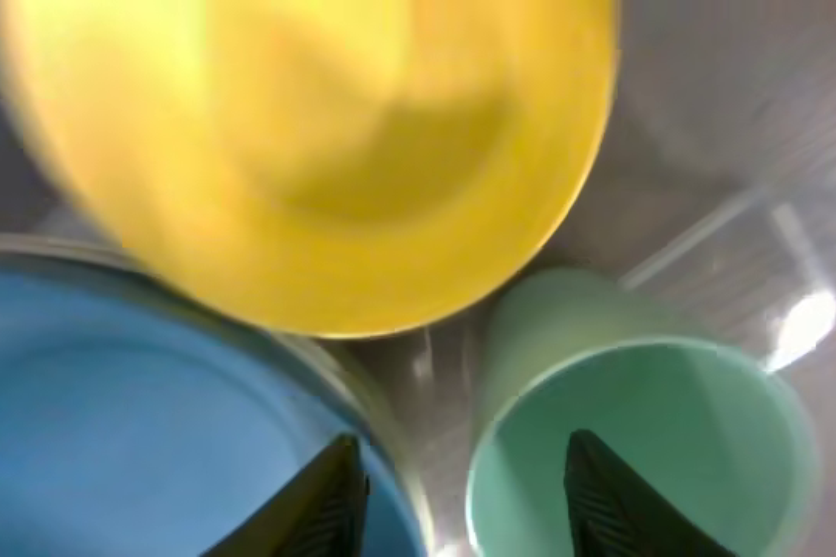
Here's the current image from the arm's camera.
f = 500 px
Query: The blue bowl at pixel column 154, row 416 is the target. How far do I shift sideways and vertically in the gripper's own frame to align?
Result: You'd move 11 cm left and 5 cm down.
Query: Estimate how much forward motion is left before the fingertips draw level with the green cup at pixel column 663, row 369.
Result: Roughly 8 cm.
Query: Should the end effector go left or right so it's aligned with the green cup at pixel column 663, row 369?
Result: Right, no doubt.
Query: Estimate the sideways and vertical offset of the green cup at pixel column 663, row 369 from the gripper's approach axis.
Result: Move 7 cm right and 4 cm down.
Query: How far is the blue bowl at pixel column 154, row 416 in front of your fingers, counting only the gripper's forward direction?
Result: Something like 6 cm.
